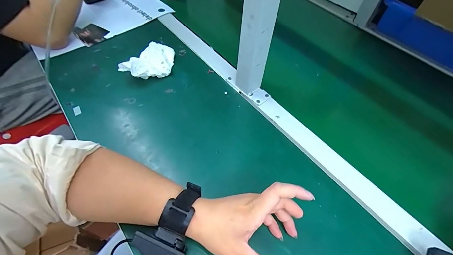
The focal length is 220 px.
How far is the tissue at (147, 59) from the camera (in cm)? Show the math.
Endpoints: (118, 64), (173, 64)
Physical size ≈ 12.1 cm
Size in the image = 173 − 118 = 55 px
Depth = focal length × physical size ÷ size in the image = 220 × 12.1 ÷ 55 = 48.4 cm
